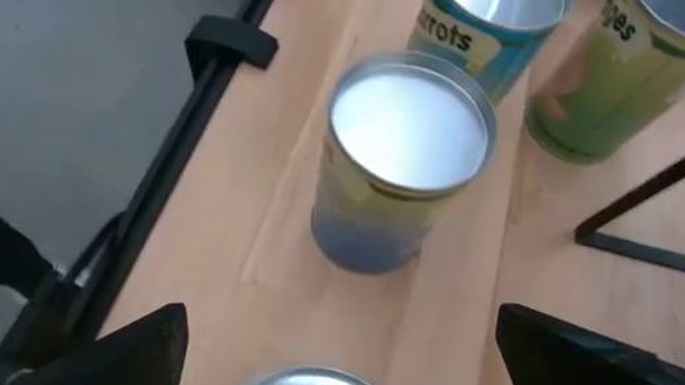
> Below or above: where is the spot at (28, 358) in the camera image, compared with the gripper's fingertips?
In the camera image, the spot at (28, 358) is below the gripper's fingertips.
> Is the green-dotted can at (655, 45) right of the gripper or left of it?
Right, no doubt.
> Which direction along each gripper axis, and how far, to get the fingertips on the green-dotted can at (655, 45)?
It's 16.0 cm right, 7.2 cm up and 13.8 cm forward.
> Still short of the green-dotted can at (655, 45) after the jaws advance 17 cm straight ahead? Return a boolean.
False
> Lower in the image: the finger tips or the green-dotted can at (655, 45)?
The finger tips are lower in the image.
